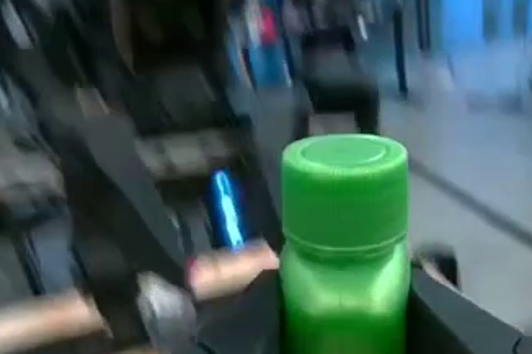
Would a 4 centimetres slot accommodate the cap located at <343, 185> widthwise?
yes
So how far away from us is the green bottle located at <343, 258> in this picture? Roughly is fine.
Estimated at 9 centimetres.
